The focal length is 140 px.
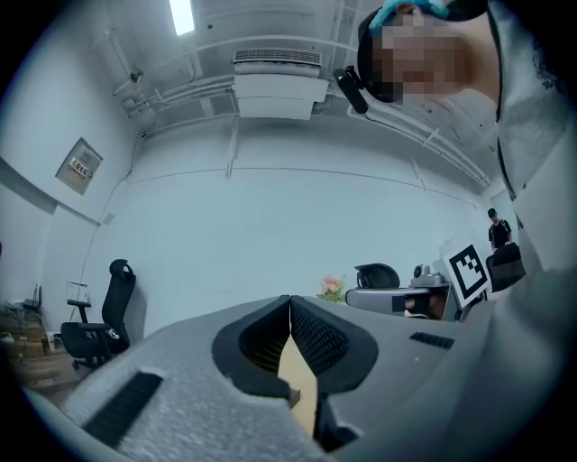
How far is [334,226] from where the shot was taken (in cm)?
116.1

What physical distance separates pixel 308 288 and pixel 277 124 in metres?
2.039

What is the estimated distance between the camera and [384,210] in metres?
1.259

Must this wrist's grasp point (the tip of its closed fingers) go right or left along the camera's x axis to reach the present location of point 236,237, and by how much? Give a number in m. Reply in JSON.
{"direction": "left", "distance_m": 0.419}

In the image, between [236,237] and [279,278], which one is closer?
[279,278]

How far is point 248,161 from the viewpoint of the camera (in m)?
1.350

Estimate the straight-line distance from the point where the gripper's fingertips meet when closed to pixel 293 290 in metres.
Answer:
0.948

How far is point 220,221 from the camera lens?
110.9cm

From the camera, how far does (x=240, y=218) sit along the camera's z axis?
44.45 inches

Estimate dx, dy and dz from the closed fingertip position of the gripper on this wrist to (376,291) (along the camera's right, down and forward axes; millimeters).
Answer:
(109, 29, 40)

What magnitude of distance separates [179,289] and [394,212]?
2.192m

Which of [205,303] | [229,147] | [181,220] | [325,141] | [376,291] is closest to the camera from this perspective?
[376,291]

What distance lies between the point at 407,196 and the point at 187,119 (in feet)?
10.687

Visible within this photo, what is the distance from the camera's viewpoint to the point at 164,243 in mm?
1000

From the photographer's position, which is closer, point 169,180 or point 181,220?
point 181,220

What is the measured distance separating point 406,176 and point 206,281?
8.663 feet

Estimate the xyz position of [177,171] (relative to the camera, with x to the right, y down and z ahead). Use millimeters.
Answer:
(-1277, -658, 1266)

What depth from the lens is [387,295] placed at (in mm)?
137

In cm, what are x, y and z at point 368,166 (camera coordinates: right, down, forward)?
(100.7, -76.8, 146.0)

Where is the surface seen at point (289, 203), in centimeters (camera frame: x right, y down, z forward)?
(2.5, -22.3, 120.7)

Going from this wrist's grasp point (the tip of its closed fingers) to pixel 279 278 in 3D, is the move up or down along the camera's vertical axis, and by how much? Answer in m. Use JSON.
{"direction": "down", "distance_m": 0.324}

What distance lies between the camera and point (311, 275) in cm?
100.7

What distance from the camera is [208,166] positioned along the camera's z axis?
1303mm

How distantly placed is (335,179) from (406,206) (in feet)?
3.091

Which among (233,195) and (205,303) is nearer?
(205,303)

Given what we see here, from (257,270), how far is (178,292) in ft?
2.297

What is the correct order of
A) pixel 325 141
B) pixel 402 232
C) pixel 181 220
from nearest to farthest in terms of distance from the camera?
1. pixel 181 220
2. pixel 402 232
3. pixel 325 141
